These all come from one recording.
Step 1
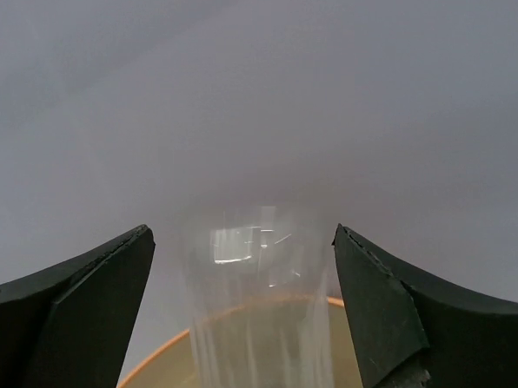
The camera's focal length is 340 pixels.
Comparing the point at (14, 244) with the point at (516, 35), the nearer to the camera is the point at (516, 35).
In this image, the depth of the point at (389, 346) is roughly 3.5 inches.
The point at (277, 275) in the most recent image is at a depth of 12.2 inches.
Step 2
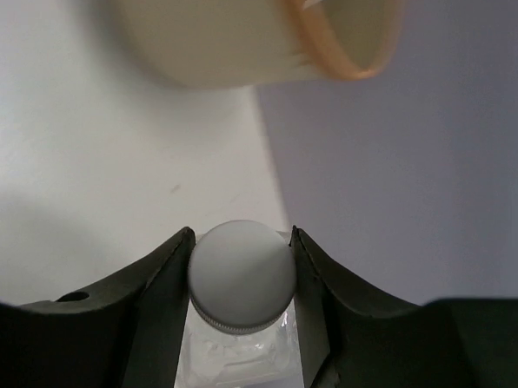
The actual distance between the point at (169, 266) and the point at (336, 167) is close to 19.3 inches.
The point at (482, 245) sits 19.7 inches from the camera.
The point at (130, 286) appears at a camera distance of 3.2 inches.
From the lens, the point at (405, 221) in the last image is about 21.5 inches away.
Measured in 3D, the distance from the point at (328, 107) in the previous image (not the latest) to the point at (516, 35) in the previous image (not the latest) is 4.7 inches.
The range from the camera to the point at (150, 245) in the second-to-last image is 5.7 inches.
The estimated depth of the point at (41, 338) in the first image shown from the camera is 2.9 inches.
